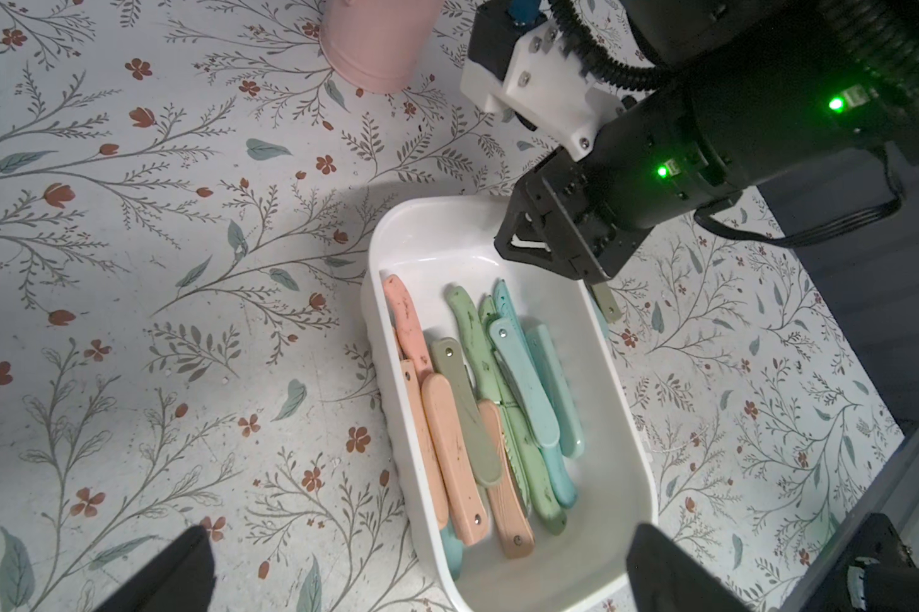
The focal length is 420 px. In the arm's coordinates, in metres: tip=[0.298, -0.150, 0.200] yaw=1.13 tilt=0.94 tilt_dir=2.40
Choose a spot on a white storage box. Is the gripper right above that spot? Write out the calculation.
White storage box: at (433, 238)
Going straight down, the gripper lands at: (301, 519)
Error right in the image ≈ 0.073 m
Error up in the image ≈ 0.178 m
Image right, in the arm's axes = (cos(yaw), sin(yaw)) = (cos(1.13), sin(1.13)) = (0.427, 0.904)
Image up, in the arm's axes = (-sin(yaw), cos(yaw)) = (-0.904, 0.427)
Move = error right × image right + error up × image up = 0.073 × (0.427, 0.904) + 0.178 × (-0.904, 0.427) = (-0.130, 0.142) m
Target = tip + move = (0.298, -0.150) + (-0.130, 0.142) = (0.168, -0.008) m
Distance to move = √((-0.130)² + 0.142²) = 0.193 m
Lined up (within 0.02 m)? 0.193 ≥ 0.02, so no
